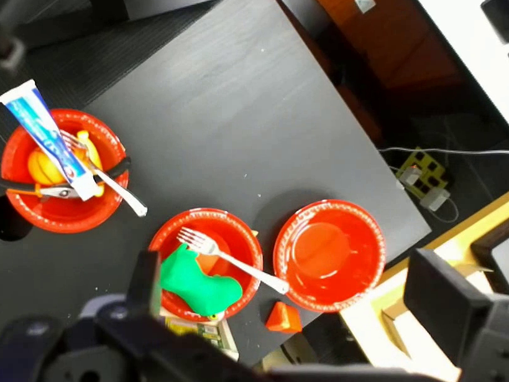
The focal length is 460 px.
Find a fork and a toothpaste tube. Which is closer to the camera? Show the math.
Fork: at (201, 244), depth ≈ 67.4 cm
Toothpaste tube: at (22, 99), depth ≈ 59.5 cm
Depths: 59.5 < 67.4
Closer to the camera: toothpaste tube
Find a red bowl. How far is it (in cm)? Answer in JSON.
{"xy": [66, 216], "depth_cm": 66.7}
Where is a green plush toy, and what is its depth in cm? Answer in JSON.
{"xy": [209, 293], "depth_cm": 65.5}
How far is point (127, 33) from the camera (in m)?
1.37
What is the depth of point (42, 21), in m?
1.28
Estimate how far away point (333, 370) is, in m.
0.10
